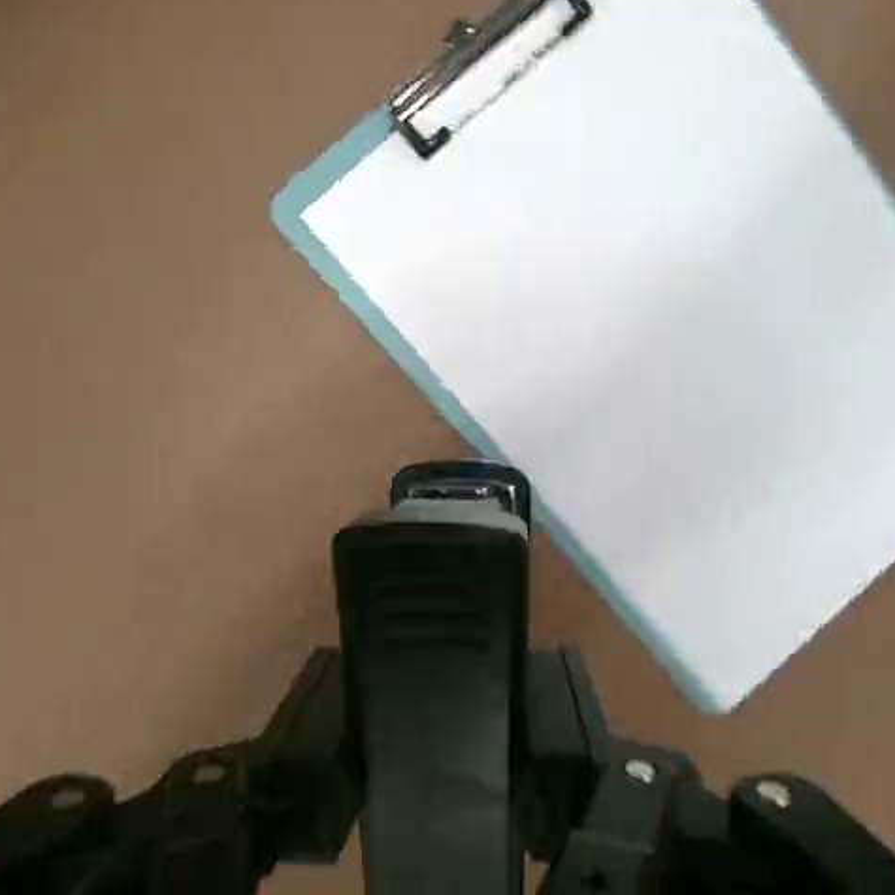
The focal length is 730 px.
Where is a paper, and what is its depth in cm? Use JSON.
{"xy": [654, 268], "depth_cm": 31.9}
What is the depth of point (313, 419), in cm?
30.9
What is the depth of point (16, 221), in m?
0.287
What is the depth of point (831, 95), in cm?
32.5
